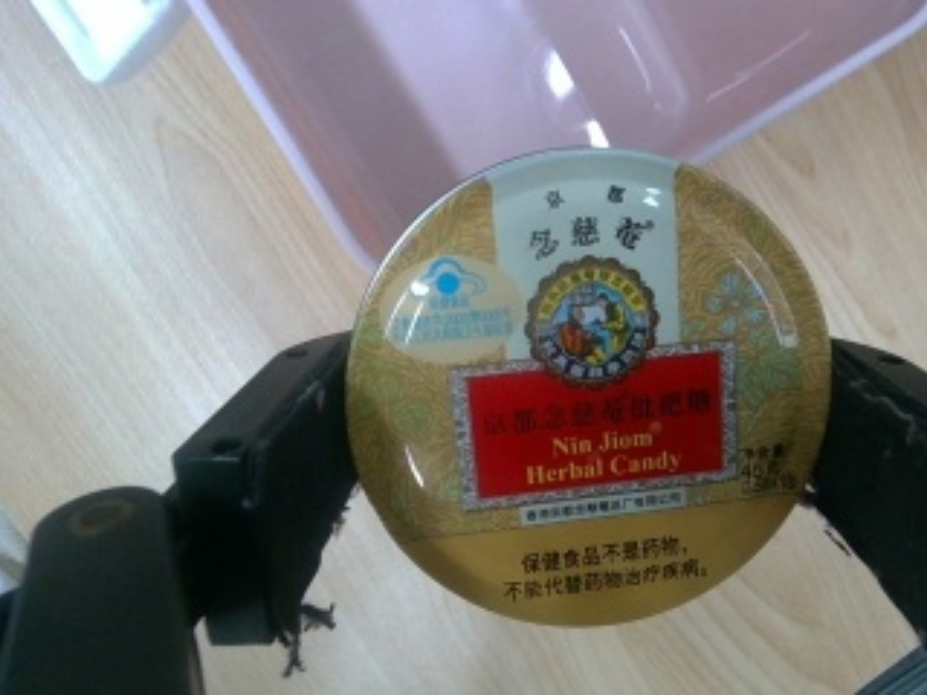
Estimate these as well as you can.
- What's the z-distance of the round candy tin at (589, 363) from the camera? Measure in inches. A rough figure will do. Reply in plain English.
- Its depth is about 3 in.
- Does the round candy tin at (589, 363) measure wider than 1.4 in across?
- Yes.
